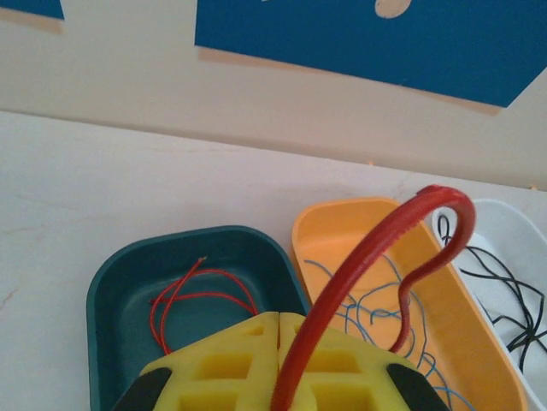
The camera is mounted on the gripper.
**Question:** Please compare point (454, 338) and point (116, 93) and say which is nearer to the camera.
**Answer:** Point (454, 338) is the nearer one.

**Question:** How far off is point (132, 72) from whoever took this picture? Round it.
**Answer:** Its depth is about 15 inches.

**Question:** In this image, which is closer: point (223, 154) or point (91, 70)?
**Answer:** point (91, 70)

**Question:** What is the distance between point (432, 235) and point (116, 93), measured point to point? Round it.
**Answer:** approx 16 inches

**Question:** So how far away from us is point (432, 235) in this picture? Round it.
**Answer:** Estimated at 14 inches.

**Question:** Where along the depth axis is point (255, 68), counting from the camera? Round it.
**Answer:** Estimated at 15 inches.

